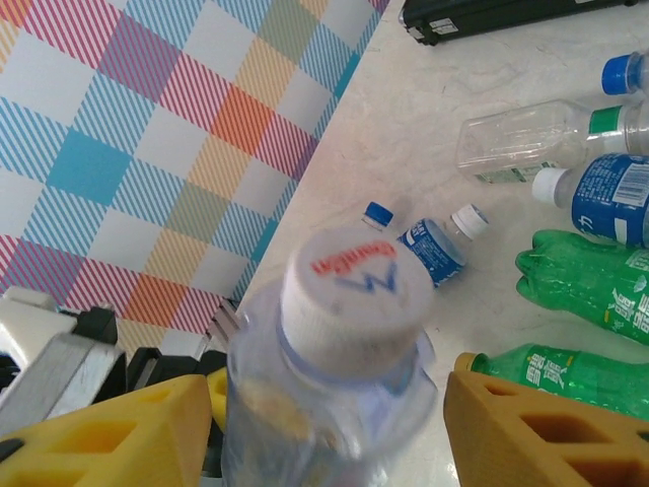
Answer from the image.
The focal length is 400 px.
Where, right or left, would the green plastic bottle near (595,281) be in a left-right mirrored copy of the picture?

Left

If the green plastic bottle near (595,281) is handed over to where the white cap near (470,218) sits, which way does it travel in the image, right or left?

Left

